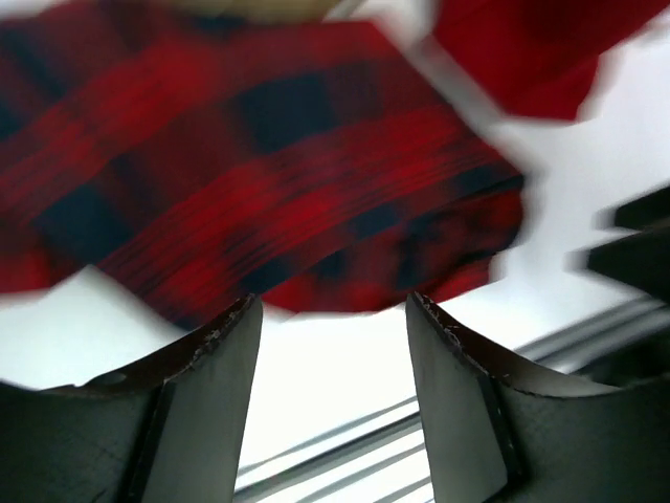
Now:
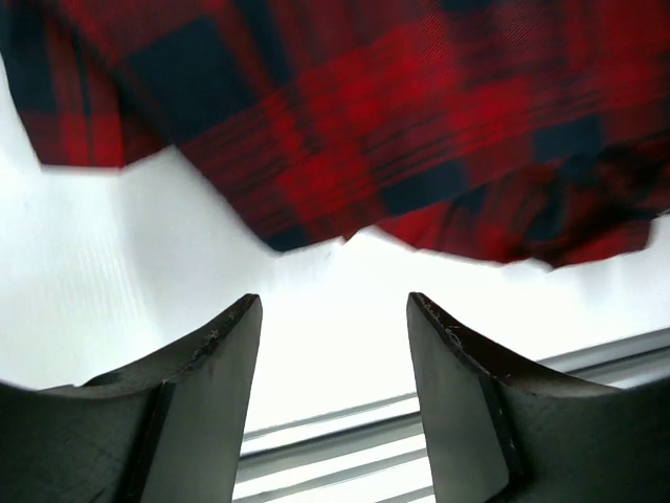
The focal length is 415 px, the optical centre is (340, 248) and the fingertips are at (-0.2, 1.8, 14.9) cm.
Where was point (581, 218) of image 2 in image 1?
[436, 265]
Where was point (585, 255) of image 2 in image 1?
[447, 293]
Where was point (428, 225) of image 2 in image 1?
[301, 293]
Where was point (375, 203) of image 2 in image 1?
[245, 285]
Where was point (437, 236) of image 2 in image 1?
[312, 299]
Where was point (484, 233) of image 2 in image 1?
[354, 290]
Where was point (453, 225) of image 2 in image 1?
[325, 289]
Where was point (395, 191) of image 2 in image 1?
[257, 274]
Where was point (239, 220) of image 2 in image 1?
[148, 314]
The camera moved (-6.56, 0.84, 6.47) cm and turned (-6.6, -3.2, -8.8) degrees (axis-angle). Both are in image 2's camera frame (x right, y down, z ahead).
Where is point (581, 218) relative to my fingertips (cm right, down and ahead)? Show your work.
Same point in image 1: (436, 265)
Lens distortion: small
Without the rotation = (436, 265) rotated by (6.6, 3.2, 8.8) degrees = (461, 234)
Disparity in x = 461 − 581 = -120 px
Pixels from centre = 461 − 340 = 121 px
Depth = (focal length × move right − pixels from centre × move ahead) ÷ disparity = (415 × (-6.56) − 121 × 6.47) ÷ (-120) = (-2722.4 − 782.87) ÷ (-120) = -3505.27 ÷ (-120) = 29.2 cm
Right of the camera = (x − centre x) × depth ÷ focal length = (581 − 340) × 29.2 ÷ 415 = 17.0 cm
Down from the camera = (y − centre y) × depth ÷ focal length = (218 − 248) × 29.2 ÷ 415 = -2.1 cm
Offset = (right, down, depth) − fingertips = (17.0, -2.1, 29.2) − (-0.2, 1.8, 14.9) = (17.2, -3.9, 14.3) cm
Would the fingertips close on that exact spot? no
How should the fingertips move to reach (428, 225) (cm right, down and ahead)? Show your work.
Same point in image 1: (301, 293)
Lens distortion: small
Without the rotation = (301, 293) rotated by (6.6, 3.2, 8.8) degrees = (322, 240)
Disparity in x = 322 − 428 = -106 px
Pixels from centre = 322 − 340 = -18 px
Depth = (focal length × move right − pixels from centre × move ahead) ÷ disparity = (415 × (-6.56) − (-18) × 6.47) ÷ (-106) = (-2722.4 − (-116.46)) ÷ (-106) = -2605.94 ÷ (-106) = 24.6 cm
Right of the camera = (x − centre x) × depth ÷ focal length = (428 − 340) × 24.6 ÷ 415 = 5.2 cm
Down from the camera = (y − centre y) × depth ÷ focal length = (225 − 248) × 24.6 ÷ 415 = -1.4 cm
Offset = (right, down, depth) − fingertips = (5.2, -1.4, 24.6) − (-0.2, 1.8, 14.9) = (5.4, -3.2, 9.7) cm
Would the fingertips close on that exact spot? no
